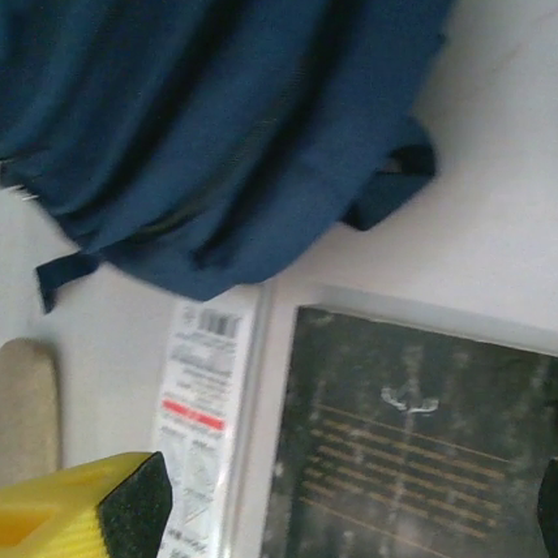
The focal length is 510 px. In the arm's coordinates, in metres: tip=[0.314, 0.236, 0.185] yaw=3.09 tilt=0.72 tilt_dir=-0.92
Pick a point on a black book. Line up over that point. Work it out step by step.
Black book: pixel (421, 453)
Where the gripper would land: (521, 393)
Gap right in the picture: about -0.047 m
Gap up in the picture: about -0.031 m
Picture right, in the arm's axes = (cos(yaw), sin(yaw)) = (cos(3.09), sin(3.09)) = (-0.999, 0.052)
Picture up, in the arm's axes = (-sin(yaw), cos(yaw)) = (-0.052, -0.999)
Move = gap right * picture right + gap up * picture up = -0.047 * (-0.999, 0.052) + (-0.031) * (-0.052, -0.999) = (0.049, 0.029) m
New position = tip + move = (0.314, 0.236) + (0.049, 0.029) = (0.363, 0.265) m
Distance to move = sqrt(0.049^2 + 0.029^2) = 0.057 m
Lined up to begin with (within 0.02 m)? 0.057 >= 0.02, so no
